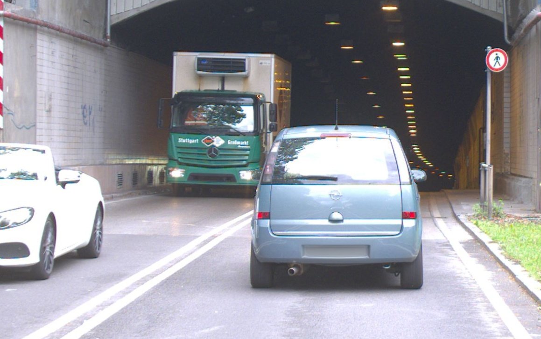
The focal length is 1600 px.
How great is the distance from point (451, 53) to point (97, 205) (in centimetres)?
3905

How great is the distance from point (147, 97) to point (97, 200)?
81.7ft

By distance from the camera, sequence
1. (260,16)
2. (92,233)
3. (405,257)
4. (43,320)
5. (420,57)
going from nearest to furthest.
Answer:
(43,320)
(405,257)
(92,233)
(260,16)
(420,57)

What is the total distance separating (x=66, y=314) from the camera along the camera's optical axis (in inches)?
531

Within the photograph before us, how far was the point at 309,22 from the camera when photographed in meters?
51.2

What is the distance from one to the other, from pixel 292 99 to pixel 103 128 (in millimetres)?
5247

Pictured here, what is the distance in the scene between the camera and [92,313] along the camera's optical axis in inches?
536

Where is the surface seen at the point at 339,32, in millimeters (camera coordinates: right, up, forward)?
(2408, 4728, 55712)

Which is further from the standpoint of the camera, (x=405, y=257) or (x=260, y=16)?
(x=260, y=16)

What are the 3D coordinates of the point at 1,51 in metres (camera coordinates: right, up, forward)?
(-5.05, 2.19, 30.07)

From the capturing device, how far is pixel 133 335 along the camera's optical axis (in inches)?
479

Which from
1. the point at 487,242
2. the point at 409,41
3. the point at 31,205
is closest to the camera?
the point at 31,205

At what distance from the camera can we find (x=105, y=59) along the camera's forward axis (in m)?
37.6

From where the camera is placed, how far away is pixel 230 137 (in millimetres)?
38425

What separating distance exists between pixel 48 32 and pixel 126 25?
683cm

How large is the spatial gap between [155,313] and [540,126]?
22.1m

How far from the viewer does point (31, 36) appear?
30.9 metres

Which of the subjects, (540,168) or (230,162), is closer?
(540,168)

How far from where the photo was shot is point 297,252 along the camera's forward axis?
14.6m

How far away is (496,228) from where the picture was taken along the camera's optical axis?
24.1 meters

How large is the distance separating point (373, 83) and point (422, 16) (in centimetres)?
3358

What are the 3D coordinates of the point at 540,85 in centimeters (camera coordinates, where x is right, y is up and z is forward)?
(590, 182, 3482)
